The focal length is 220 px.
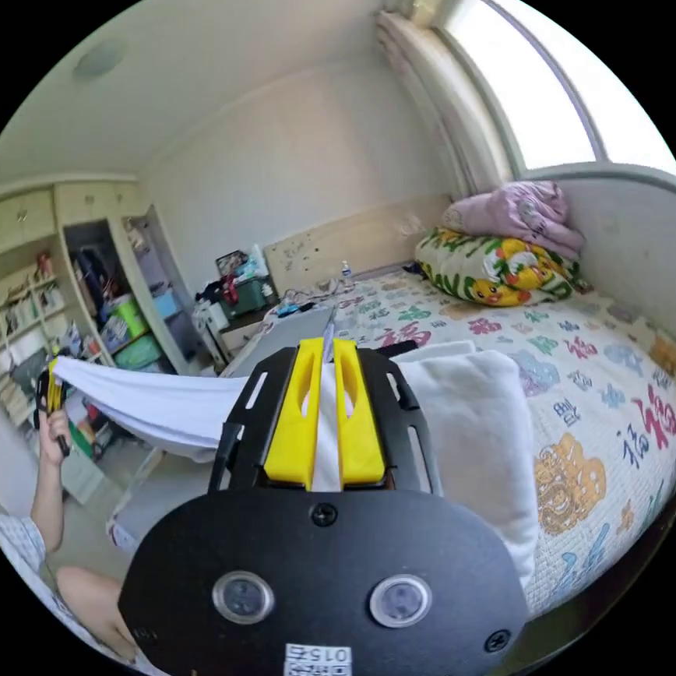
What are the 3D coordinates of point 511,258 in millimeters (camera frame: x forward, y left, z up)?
(1253, -1258, 582)

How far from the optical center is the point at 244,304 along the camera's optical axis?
3536mm

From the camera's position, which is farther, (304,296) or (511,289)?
(304,296)

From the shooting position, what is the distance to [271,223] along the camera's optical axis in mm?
3455

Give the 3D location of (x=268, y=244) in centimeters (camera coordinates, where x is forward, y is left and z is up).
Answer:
(361.4, 123.1, 166.8)

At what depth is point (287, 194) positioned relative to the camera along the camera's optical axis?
10.619 ft

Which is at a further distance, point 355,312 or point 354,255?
point 354,255

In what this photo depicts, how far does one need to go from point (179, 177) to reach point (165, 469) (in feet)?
16.47

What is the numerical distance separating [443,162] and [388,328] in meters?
3.04

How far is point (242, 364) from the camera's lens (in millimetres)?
1814

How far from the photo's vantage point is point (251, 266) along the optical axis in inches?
134.81

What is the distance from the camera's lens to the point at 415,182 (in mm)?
3031

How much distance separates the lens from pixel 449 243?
1997 mm

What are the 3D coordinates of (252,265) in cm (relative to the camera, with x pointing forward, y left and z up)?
(346.9, 144.5, 125.0)

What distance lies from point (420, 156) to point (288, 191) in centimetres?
231.4

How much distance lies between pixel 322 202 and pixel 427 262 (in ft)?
7.01

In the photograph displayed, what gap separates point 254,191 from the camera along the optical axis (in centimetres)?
320.5

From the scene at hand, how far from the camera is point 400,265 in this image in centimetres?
350.1

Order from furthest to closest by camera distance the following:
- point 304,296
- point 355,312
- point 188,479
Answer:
point 304,296 > point 355,312 > point 188,479

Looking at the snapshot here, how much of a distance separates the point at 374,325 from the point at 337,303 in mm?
1014

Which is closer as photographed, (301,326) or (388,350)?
(388,350)

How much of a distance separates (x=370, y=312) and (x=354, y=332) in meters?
0.42

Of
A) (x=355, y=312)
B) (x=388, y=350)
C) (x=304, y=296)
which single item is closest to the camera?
(x=388, y=350)
